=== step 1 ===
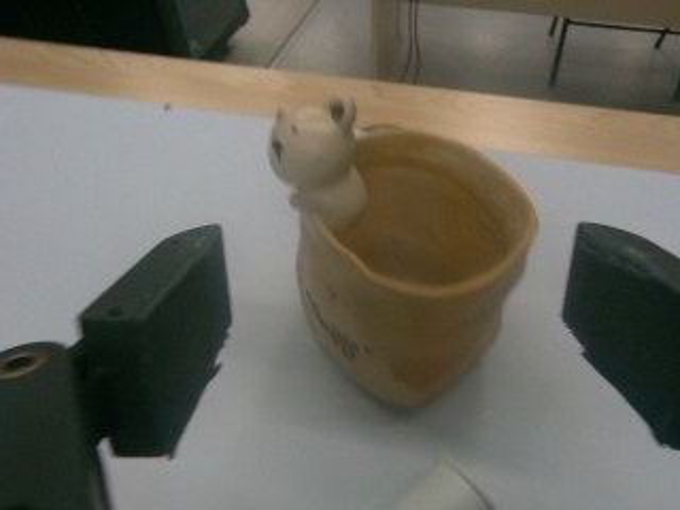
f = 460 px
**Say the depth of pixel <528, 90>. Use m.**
1.62 m.

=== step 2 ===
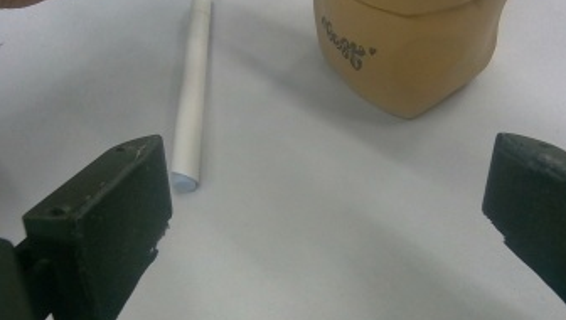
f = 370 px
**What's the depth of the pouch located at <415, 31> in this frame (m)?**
0.12 m.

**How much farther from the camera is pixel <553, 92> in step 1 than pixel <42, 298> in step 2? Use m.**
1.54 m.

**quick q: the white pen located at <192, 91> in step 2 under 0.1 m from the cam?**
No.

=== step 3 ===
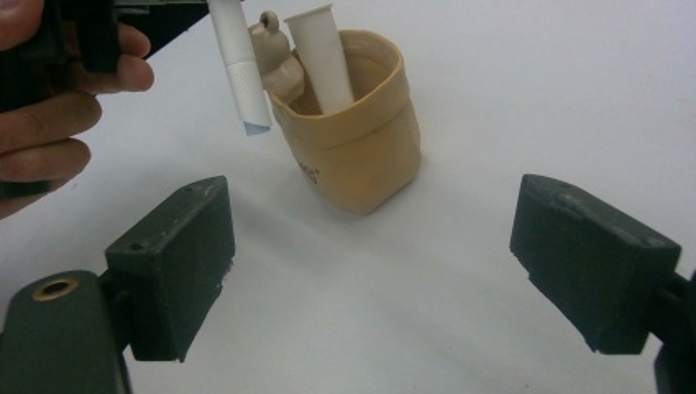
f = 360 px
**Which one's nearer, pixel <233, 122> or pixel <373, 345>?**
Pixel <373, 345>.

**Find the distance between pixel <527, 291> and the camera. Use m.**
0.16 m.

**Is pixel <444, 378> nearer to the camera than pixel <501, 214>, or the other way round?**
Pixel <444, 378>.

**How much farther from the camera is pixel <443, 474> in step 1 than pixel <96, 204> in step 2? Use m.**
0.09 m.

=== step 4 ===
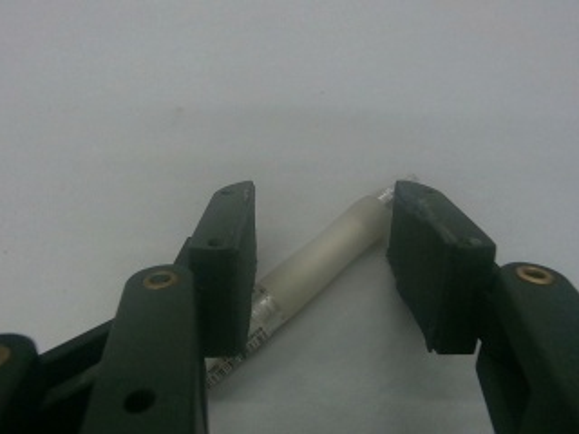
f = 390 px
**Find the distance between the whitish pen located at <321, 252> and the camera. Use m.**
0.10 m.

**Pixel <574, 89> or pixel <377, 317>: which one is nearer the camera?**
Pixel <377, 317>.

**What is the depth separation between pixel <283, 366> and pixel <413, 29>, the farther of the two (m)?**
0.06 m.

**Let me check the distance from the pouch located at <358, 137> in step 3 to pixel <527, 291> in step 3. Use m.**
0.10 m.

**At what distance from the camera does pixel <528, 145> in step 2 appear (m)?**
0.08 m.

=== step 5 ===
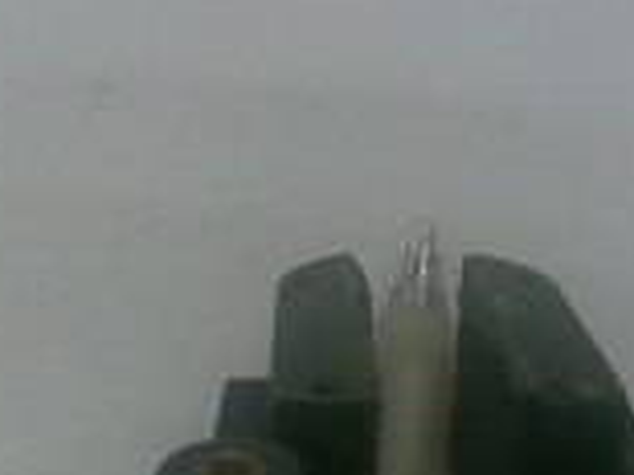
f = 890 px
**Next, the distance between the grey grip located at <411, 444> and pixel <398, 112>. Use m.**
0.06 m.

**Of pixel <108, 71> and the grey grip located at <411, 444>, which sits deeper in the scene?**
Pixel <108, 71>.

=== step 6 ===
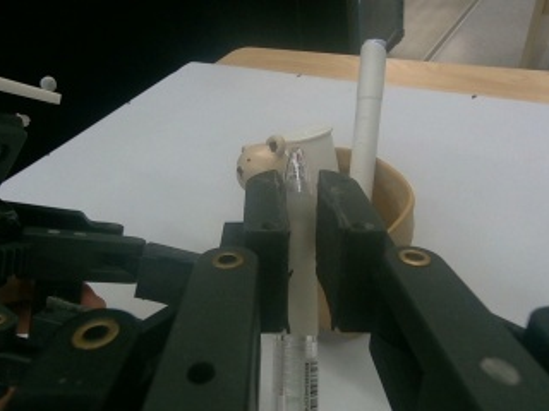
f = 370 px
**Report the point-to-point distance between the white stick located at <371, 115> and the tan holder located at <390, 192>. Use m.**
0.04 m.

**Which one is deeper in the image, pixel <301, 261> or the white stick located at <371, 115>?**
The white stick located at <371, 115>.

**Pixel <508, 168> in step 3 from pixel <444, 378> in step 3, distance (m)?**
0.12 m.

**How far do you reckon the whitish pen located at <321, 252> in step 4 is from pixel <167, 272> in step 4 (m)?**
0.04 m.

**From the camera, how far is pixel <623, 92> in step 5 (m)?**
0.14 m.

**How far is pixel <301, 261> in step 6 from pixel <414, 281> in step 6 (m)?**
0.03 m.

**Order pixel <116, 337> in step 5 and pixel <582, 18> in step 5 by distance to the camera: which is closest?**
Pixel <116, 337> in step 5.

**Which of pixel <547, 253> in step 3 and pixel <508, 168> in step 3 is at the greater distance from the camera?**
Pixel <508, 168> in step 3.

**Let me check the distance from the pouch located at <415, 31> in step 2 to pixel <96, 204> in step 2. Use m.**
0.11 m.

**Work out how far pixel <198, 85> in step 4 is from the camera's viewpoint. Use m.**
0.14 m.

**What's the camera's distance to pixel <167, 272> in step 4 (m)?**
0.07 m.

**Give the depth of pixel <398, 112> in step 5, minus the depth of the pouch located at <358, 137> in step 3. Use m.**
-0.03 m.

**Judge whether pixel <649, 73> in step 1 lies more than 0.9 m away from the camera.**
Yes.

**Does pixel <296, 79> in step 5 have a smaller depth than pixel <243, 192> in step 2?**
Yes.

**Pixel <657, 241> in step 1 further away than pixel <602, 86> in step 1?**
No.

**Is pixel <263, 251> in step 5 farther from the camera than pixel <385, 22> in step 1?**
No.

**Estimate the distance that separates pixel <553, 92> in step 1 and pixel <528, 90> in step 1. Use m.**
0.09 m.

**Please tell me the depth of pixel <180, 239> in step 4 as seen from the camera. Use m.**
0.11 m.

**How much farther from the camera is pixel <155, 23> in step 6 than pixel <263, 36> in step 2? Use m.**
0.67 m.

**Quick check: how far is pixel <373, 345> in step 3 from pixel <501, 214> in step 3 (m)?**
0.09 m.

